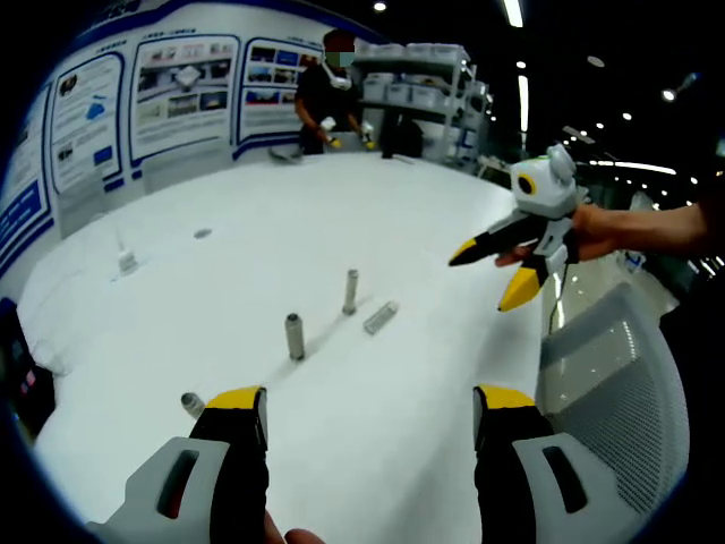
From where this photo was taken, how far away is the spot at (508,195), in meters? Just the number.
1.178
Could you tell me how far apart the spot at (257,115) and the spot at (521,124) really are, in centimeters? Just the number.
597.0
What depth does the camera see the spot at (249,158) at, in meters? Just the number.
1.905
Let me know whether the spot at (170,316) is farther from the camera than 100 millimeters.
yes
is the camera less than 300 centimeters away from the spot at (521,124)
no
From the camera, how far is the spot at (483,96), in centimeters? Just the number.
226.2
